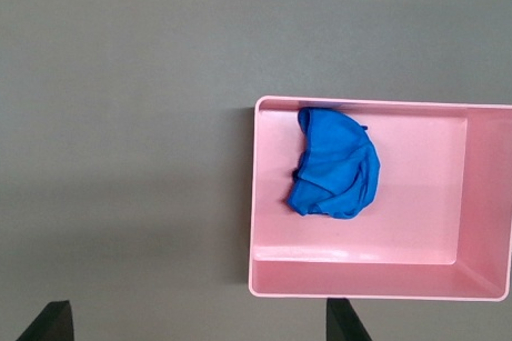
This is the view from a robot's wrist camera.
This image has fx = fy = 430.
Q: How far must the end effector move forward until its tips are level with the cloth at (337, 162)?
(A) 41.1 cm
(B) 12.9 cm
(C) 23.0 cm
A: A
Q: Left or right: where is the cloth relative to the jaws?
(A) right
(B) left
A: A
